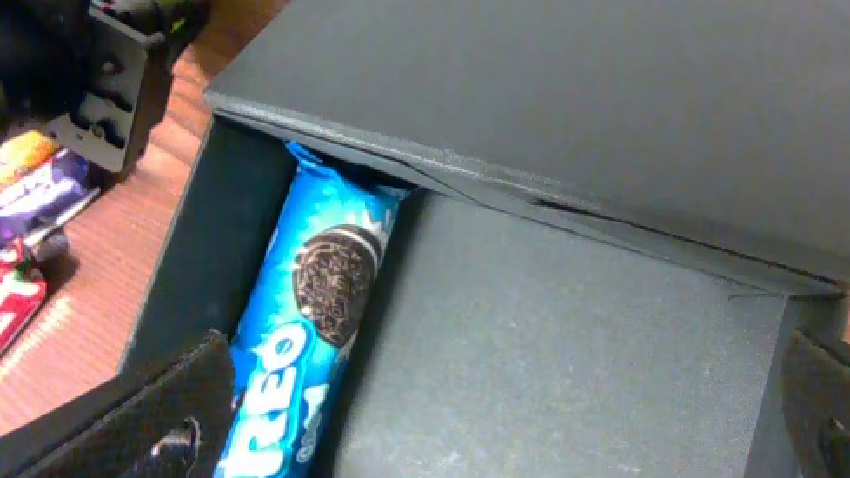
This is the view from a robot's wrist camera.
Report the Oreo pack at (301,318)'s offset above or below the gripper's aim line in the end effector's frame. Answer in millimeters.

Down: 65 mm

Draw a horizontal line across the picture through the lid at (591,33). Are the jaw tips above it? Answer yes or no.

No

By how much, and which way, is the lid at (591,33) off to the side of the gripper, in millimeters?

Right: 30 mm

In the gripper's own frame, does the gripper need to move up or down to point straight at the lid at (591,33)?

Up

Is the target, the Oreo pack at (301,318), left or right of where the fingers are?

Left

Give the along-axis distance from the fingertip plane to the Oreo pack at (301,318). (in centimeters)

9.2 cm

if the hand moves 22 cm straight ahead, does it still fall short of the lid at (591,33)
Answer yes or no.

No

